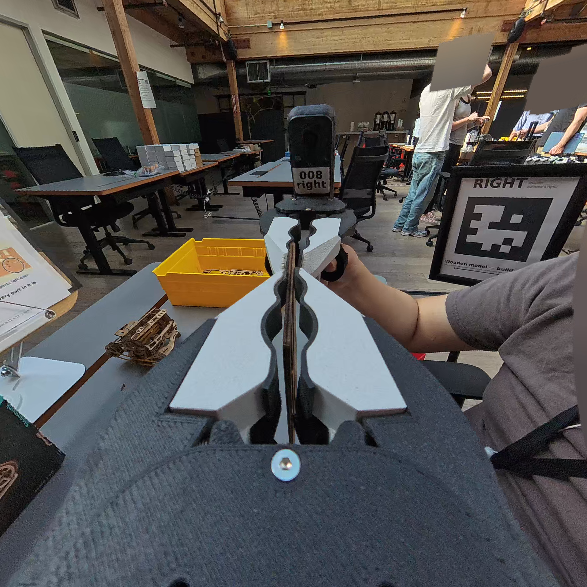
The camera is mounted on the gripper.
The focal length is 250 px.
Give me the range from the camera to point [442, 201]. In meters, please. 3.029
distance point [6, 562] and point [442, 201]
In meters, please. 3.765
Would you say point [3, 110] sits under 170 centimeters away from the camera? No.
